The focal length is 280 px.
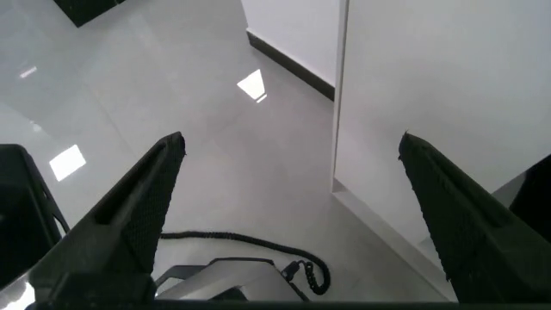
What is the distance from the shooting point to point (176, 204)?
34.20 inches

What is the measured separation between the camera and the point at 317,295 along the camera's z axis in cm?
66.6

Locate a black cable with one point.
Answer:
(251, 240)
